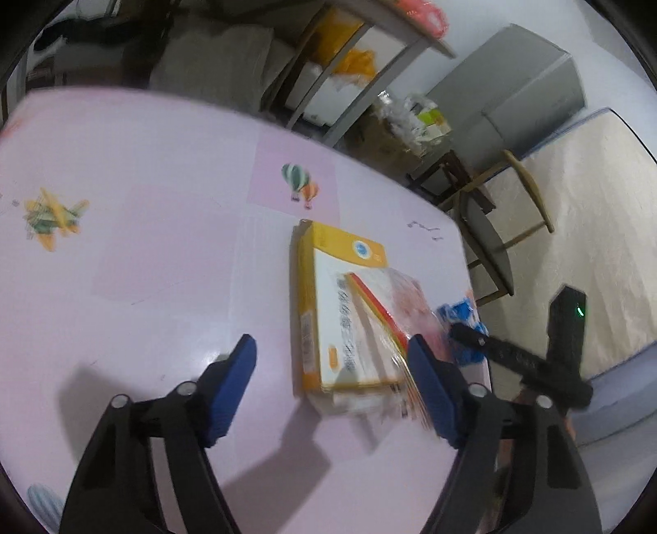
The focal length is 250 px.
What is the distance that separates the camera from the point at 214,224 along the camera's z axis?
0.17m

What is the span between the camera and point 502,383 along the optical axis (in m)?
1.12

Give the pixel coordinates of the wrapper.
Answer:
(464, 321)

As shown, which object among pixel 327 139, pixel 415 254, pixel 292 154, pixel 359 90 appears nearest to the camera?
pixel 292 154

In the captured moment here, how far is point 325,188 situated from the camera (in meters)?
0.26

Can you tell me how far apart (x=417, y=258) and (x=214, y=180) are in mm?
239

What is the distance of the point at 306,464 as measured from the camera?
0.13m

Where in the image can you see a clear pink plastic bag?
[407,304]

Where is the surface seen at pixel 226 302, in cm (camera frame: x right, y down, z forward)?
(-6.6, 1.7, 15.4)

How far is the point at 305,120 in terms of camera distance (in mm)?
1180

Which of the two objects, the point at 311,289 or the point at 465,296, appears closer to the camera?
the point at 311,289

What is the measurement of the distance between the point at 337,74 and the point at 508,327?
5.550 feet

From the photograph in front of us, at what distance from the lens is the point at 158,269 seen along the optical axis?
13.5 centimetres

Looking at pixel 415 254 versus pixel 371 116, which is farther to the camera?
pixel 371 116

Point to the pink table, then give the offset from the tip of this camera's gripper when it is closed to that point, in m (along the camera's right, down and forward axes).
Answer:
[144,247], offset (-0.122, -0.054, 0.003)

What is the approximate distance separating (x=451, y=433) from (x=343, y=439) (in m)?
0.12

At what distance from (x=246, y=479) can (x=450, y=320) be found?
234 mm

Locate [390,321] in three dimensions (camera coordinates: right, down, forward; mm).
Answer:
(43, 32, 174)

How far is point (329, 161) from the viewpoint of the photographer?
0.933 feet

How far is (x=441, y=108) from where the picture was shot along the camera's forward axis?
1.33 m
